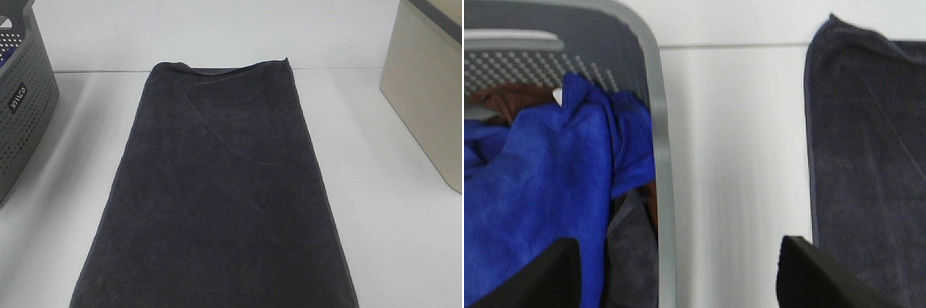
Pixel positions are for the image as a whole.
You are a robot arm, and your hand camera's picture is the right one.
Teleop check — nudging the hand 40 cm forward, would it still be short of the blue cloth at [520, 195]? No
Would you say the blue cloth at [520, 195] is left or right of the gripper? left
